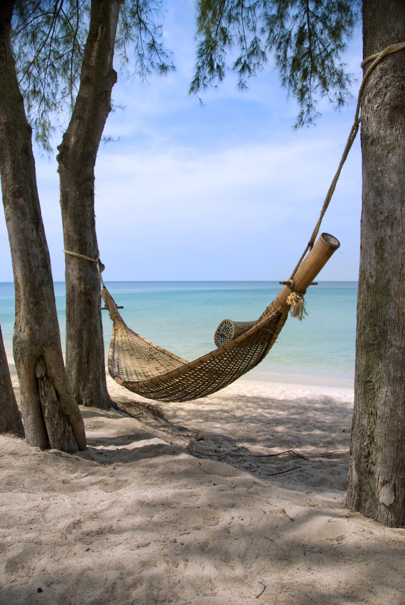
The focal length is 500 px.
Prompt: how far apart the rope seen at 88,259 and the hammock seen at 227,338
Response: 4.5 ft

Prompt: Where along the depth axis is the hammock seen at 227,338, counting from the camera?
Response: 12.3 ft

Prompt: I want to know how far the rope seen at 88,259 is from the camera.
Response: 13.8 ft

